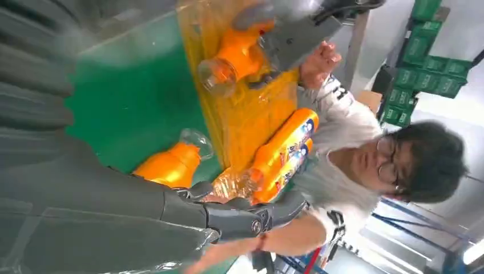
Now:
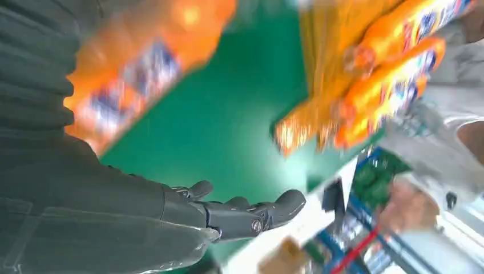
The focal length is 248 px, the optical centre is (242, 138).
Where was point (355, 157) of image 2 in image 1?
hidden
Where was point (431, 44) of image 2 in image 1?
[308, 115]
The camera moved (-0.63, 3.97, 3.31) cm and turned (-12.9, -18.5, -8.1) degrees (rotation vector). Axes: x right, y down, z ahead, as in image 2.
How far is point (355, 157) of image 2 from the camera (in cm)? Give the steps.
Match in image 1: hidden, so can't triangulate
Depth by eye ≈ 92.5 cm
